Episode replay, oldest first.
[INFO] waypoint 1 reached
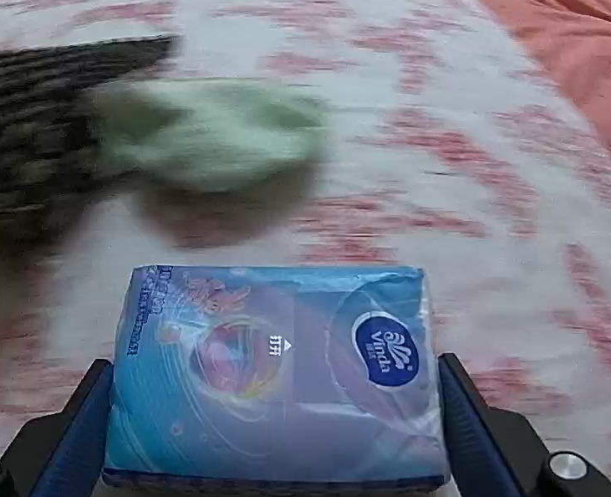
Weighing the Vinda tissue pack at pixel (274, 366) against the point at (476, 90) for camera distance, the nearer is the Vinda tissue pack at pixel (274, 366).
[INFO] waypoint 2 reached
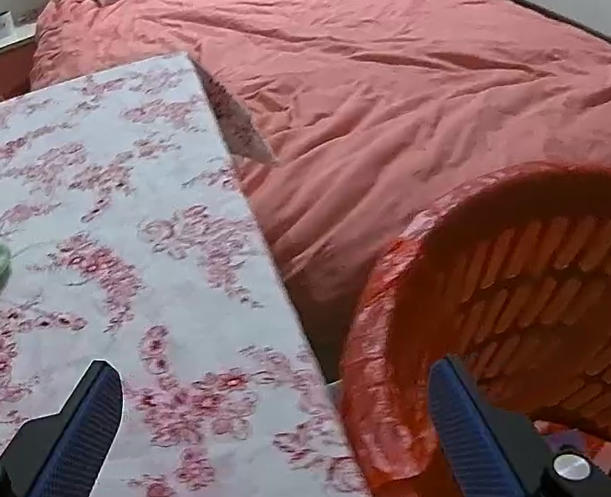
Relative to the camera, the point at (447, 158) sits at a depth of seventy-three centimetres.
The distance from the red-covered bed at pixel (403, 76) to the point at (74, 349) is ninety-two centimetres.
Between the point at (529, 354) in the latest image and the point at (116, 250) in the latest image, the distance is twenty-nine centimetres.
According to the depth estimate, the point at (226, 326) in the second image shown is twenty centimetres from the camera.
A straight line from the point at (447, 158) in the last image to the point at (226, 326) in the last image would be sixty centimetres long.
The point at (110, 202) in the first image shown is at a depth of sixteen centimetres.
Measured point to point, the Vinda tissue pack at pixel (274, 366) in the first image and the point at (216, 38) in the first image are eighteen centimetres apart.
